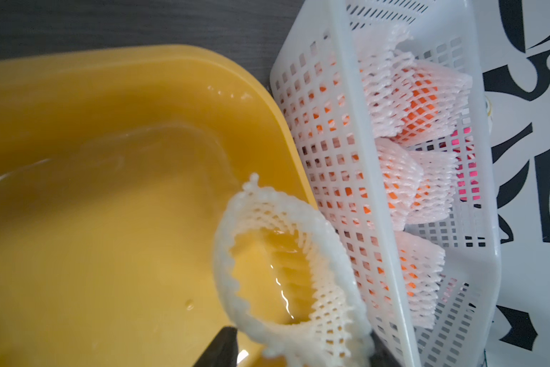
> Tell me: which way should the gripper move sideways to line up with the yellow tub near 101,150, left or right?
left
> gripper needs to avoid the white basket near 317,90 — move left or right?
left
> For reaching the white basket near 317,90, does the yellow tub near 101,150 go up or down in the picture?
up
